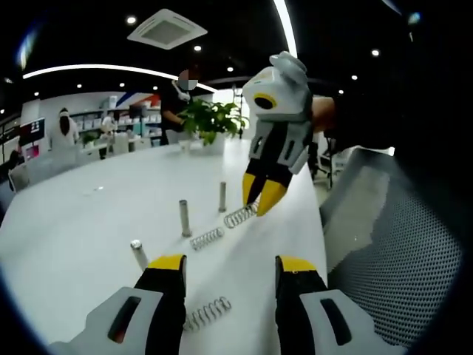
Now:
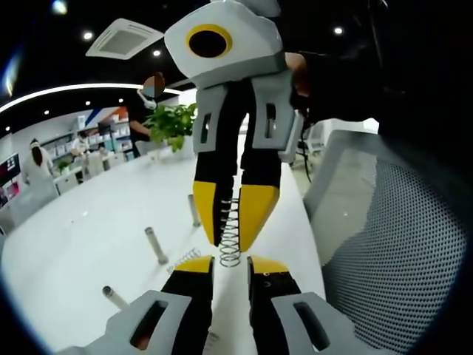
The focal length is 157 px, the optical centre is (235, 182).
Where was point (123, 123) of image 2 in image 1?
[154, 110]
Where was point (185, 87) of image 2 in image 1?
[221, 86]
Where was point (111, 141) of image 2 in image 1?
[140, 125]
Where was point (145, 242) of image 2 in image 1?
[171, 216]
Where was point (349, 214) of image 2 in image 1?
[361, 225]
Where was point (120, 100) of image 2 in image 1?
[155, 88]
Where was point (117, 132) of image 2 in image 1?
[146, 118]
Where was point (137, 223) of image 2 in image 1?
[164, 200]
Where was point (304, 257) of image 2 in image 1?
[314, 253]
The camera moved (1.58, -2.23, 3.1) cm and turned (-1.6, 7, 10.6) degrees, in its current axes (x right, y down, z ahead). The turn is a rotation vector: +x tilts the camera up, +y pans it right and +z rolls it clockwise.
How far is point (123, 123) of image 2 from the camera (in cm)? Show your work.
Same point in image 1: (154, 110)
Lens distortion: too large to triangulate
Depth by eye ≈ 366.3 cm
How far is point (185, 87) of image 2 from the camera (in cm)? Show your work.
Same point in image 1: (221, 86)
Lens distortion: too large to triangulate
Depth by eye ≈ 431.7 cm
